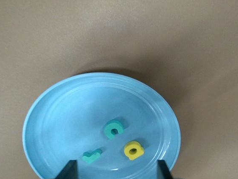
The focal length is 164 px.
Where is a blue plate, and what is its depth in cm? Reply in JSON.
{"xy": [59, 110], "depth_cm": 20.7}
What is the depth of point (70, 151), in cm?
23.1
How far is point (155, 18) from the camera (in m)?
0.179
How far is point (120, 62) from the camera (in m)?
0.194
